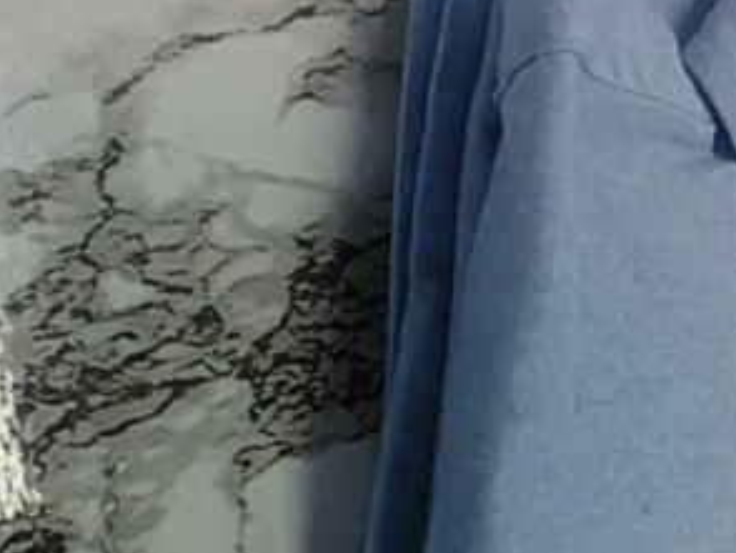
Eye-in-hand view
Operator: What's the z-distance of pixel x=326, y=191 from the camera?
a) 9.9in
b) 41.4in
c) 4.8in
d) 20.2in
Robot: c) 4.8in
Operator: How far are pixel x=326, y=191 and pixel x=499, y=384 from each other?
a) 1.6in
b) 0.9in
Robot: a) 1.6in
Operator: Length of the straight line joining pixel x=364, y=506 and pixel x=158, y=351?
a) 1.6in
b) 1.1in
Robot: a) 1.6in
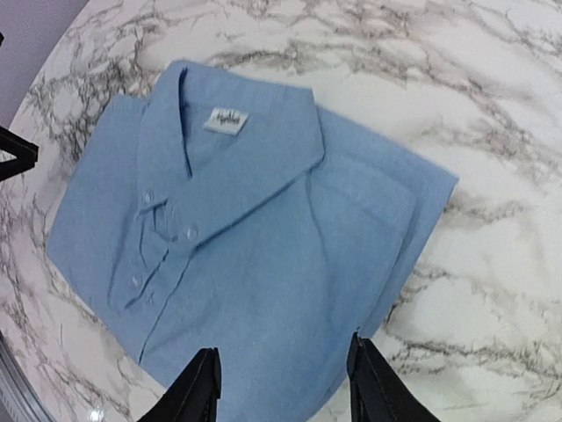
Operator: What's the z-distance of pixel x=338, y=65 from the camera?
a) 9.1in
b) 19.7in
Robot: a) 9.1in
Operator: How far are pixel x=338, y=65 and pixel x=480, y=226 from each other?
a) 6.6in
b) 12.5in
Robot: a) 6.6in
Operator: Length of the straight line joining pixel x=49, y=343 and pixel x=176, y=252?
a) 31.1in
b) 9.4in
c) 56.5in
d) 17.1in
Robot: b) 9.4in
